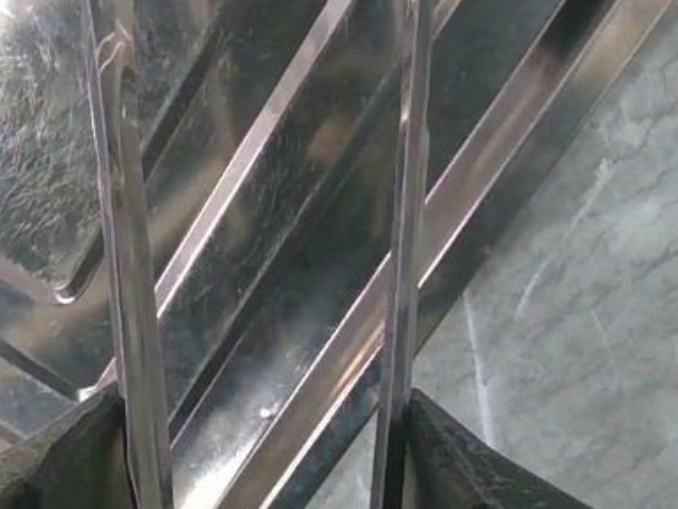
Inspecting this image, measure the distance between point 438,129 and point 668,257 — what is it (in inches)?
2.72

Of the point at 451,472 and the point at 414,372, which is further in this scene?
the point at 414,372

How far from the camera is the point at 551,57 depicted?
0.194 metres

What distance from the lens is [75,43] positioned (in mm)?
197

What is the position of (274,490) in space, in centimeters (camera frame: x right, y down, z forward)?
(-1.9, 6.8, 21.6)

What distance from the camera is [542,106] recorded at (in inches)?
7.72

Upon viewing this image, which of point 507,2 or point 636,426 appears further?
point 636,426

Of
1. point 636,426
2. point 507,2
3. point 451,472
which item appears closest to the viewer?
point 451,472

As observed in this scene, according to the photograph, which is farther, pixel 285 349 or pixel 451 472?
pixel 285 349

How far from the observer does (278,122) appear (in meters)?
0.199

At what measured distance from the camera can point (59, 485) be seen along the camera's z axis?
0.303ft

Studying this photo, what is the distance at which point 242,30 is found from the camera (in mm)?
195

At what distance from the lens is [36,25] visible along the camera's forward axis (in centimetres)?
19.6

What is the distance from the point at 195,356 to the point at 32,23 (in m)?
0.097

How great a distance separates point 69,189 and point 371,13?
9.2 centimetres

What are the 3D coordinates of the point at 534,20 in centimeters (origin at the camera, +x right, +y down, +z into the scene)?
(4.7, -5.7, 19.3)

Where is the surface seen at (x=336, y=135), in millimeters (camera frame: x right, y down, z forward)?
(-1, -30, 200)

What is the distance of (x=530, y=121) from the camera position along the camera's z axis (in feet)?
0.646

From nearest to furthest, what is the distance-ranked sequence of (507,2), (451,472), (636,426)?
(451,472), (507,2), (636,426)

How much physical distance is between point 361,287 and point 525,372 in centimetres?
5.1

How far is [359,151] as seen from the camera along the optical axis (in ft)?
0.658

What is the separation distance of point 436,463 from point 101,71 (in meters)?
0.142

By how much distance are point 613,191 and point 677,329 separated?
0.137ft
